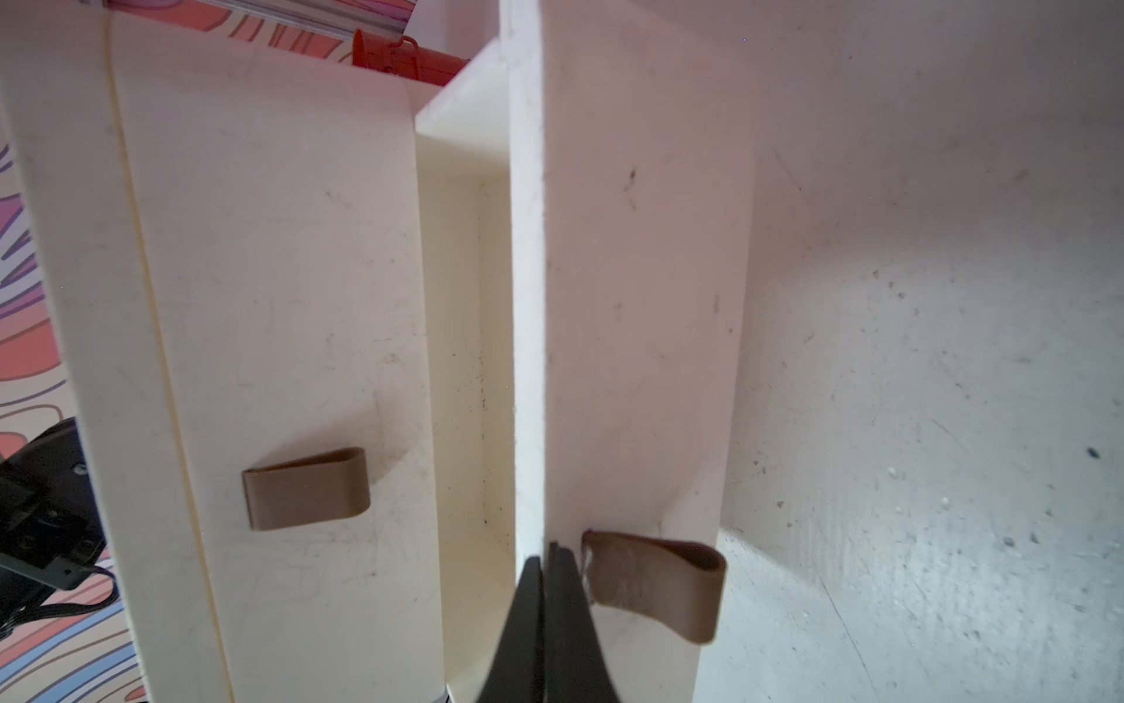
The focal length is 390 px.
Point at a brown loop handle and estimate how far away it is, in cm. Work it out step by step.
Location: (314, 489)
Edge pixels: (302, 458), (313, 522)
Apparent size = √((313 − 302)² + (522 − 458)²) = 65 px
Physical size ≈ 2.3 cm
Distance = focal length × physical size / apparent size = 390 × 2.3 / 65 = 13.8 cm
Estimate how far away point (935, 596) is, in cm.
14.9
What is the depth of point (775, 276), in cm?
18.7
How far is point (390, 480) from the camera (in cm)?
16.7
